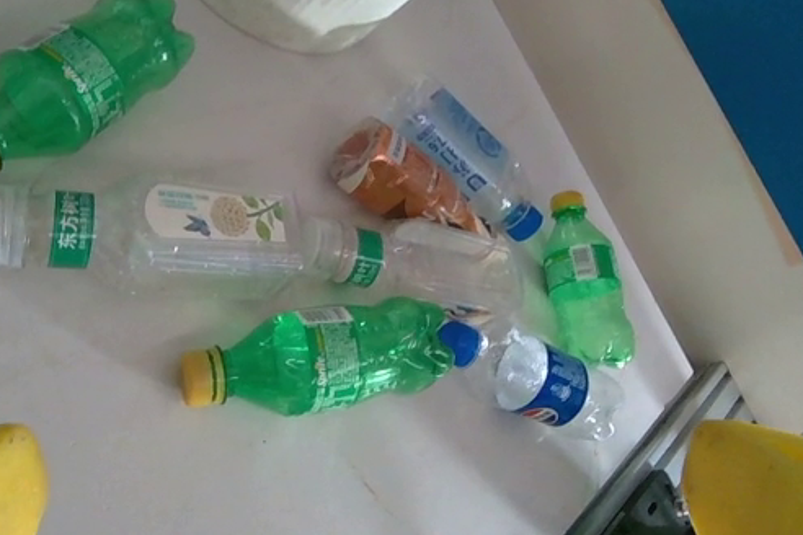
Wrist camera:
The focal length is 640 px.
Which side of the jaws is the crushed brown bottle on in the picture, left or right?
A. right
B. left
A.
The green label to the right of fingertips?
A. Yes
B. No
B.
